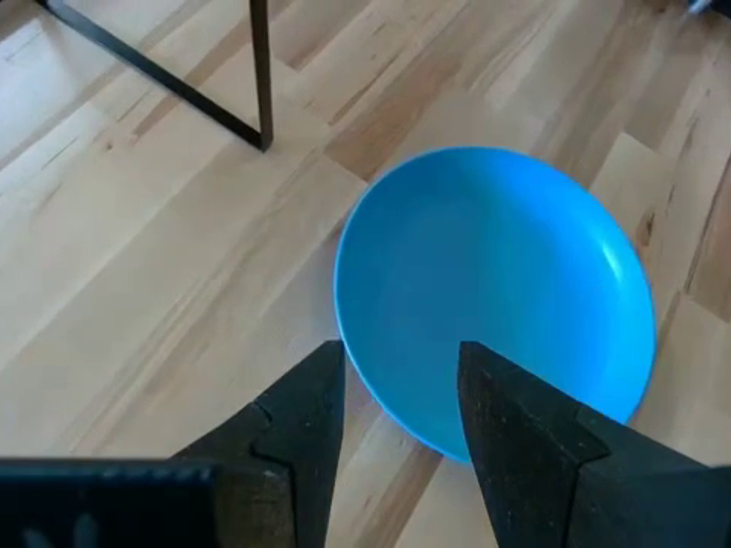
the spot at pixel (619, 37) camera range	437 millimeters.
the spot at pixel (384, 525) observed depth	262 millimeters.
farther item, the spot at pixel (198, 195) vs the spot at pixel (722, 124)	The spot at pixel (722, 124).
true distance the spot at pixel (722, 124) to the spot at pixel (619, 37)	116 millimeters.
